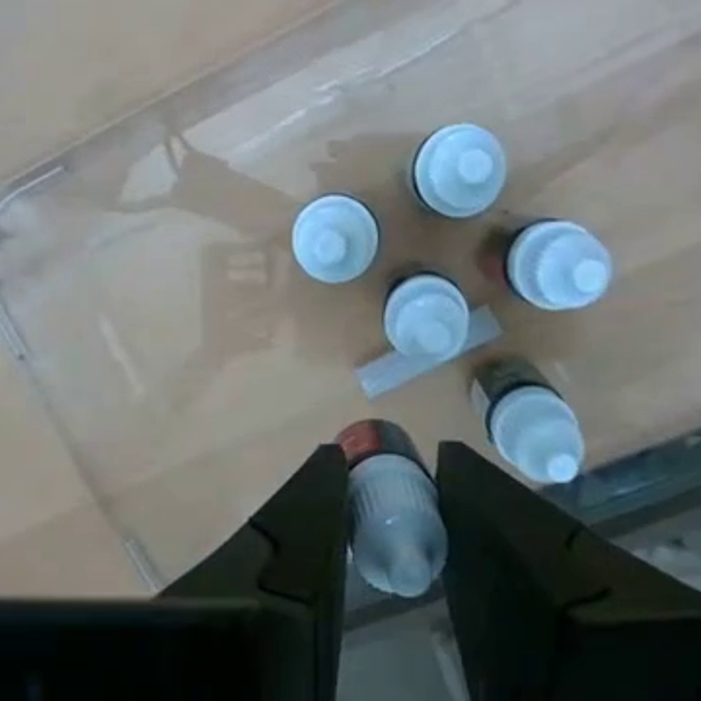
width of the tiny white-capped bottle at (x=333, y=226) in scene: 0.018 meters.
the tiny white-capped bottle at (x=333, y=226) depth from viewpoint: 0.127 meters.
